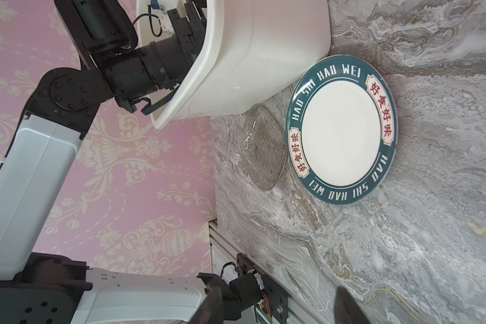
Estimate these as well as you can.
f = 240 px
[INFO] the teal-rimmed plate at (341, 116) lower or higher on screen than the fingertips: higher
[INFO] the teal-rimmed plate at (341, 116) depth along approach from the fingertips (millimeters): 248
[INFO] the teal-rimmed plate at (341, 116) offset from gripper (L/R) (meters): right by 0.090
